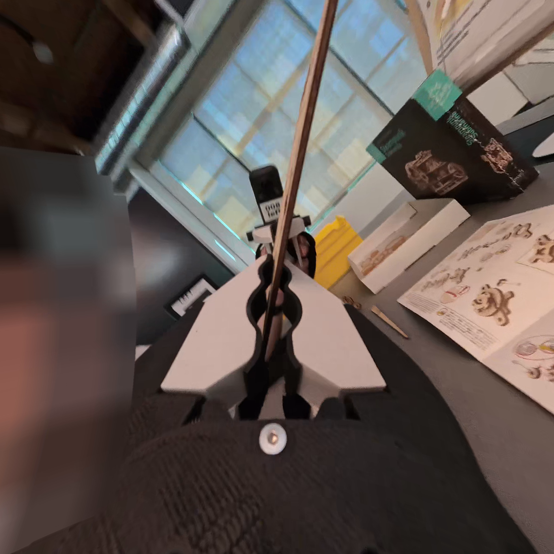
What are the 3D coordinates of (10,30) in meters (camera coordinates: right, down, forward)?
(-1.987, -1.834, 1.731)

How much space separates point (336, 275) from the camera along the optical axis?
57.8cm

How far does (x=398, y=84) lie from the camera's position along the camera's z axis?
257.7 centimetres

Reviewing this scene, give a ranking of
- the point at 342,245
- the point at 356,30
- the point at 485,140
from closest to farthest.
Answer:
the point at 485,140 < the point at 342,245 < the point at 356,30

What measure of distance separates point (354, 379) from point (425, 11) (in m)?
0.477

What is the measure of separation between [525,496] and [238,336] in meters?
0.158

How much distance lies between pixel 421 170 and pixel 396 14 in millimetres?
3498

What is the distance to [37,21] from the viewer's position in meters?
1.793

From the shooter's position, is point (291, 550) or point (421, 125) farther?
point (421, 125)

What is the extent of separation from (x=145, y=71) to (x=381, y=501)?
301.5cm

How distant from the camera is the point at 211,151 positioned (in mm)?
2941

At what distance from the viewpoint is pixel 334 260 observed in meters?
0.565

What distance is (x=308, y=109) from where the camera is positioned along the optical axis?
8.4 centimetres

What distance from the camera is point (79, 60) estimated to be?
2.158 metres

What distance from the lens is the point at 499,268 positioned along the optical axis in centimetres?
19.4

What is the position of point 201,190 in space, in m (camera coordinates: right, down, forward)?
(-0.997, -1.145, 3.059)

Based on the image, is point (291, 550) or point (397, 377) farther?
point (397, 377)
